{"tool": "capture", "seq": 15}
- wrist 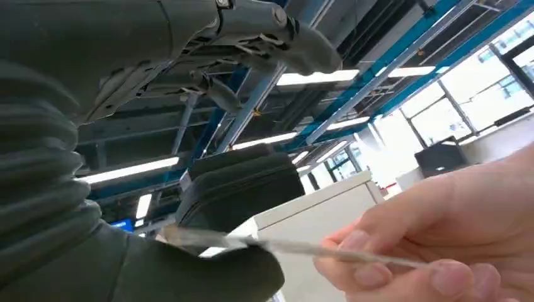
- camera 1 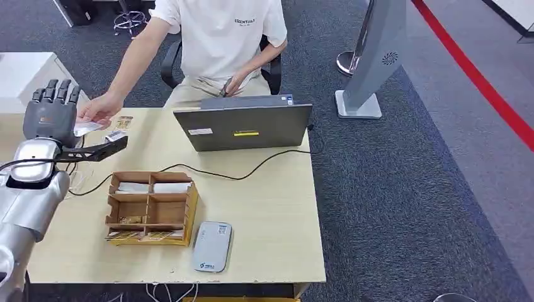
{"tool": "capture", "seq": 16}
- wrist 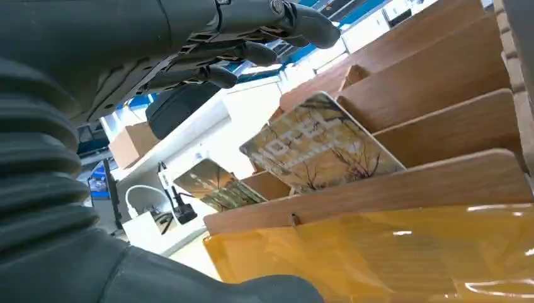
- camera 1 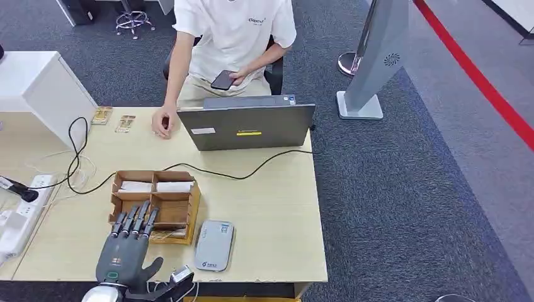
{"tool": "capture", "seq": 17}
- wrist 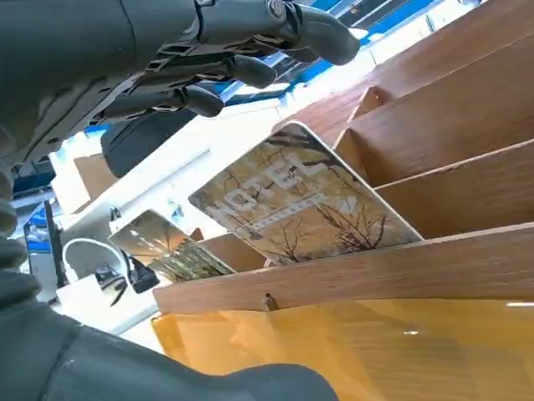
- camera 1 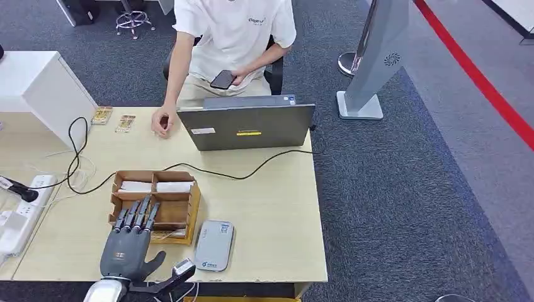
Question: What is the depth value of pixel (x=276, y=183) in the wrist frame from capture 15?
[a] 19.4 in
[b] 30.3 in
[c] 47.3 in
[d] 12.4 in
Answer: a

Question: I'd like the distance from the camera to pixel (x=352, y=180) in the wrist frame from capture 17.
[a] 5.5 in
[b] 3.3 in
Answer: b

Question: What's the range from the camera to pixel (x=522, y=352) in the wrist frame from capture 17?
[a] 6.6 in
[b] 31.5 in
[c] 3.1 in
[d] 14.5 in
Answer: c

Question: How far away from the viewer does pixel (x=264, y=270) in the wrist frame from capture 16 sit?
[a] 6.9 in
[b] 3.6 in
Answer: a

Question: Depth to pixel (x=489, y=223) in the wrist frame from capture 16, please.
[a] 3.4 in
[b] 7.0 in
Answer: a

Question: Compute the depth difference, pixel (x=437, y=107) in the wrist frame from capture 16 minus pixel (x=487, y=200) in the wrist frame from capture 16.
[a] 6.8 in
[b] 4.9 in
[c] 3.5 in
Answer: c

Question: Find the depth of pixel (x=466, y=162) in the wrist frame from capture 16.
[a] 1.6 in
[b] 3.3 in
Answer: b

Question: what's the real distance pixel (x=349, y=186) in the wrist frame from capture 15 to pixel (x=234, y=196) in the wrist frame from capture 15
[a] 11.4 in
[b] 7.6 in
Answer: b

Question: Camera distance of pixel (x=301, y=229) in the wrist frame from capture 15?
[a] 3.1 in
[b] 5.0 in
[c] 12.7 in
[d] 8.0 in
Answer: c

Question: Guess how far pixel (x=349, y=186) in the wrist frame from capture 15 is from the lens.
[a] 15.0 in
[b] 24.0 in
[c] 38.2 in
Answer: a

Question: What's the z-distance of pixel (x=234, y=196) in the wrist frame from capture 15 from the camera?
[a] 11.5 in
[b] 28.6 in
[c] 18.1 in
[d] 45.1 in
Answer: c

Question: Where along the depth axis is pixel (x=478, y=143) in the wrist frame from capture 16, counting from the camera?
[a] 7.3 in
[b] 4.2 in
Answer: b

